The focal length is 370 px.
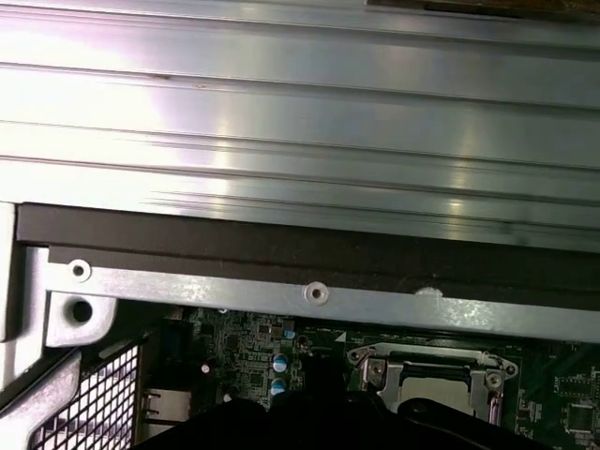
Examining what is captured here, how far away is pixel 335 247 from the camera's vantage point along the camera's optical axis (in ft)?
0.248

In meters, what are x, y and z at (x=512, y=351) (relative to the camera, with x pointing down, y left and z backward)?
(0.074, -0.129, -0.223)

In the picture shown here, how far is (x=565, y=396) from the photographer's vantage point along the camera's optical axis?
22.2 cm

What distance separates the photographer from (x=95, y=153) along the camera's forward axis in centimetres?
24.9

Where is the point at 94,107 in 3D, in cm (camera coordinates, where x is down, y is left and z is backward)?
(-8.2, 13.8, -24.7)

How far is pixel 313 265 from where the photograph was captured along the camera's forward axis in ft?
0.249

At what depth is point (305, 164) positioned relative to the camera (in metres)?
0.245

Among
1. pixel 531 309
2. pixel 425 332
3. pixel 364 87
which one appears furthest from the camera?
pixel 364 87

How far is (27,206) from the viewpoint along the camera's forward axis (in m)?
0.077

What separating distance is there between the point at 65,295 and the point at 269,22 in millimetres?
224

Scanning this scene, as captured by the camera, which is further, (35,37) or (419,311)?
(35,37)

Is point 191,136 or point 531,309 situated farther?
point 191,136

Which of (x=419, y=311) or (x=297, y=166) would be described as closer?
(x=419, y=311)

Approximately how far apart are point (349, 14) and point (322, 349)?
0.215 metres

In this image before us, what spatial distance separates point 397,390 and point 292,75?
0.207 m

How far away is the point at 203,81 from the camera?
0.245m

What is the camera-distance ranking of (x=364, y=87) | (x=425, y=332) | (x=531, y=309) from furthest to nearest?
(x=364, y=87) → (x=425, y=332) → (x=531, y=309)

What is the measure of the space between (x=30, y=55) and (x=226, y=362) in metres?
0.242

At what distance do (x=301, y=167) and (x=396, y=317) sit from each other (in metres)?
0.180

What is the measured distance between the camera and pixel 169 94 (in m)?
0.245

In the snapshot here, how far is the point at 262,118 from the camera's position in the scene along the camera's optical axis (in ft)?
0.802

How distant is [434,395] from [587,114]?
20.3cm

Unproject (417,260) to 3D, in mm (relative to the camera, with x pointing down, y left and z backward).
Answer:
(6, -24, -75)
